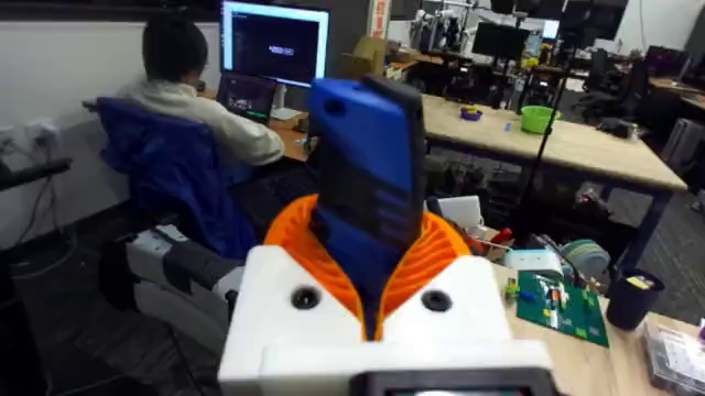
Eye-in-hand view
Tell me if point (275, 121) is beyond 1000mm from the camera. yes
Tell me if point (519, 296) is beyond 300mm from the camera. yes
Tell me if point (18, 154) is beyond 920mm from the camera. yes
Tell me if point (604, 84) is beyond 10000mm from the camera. no
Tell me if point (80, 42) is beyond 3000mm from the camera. no
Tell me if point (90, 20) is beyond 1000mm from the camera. yes
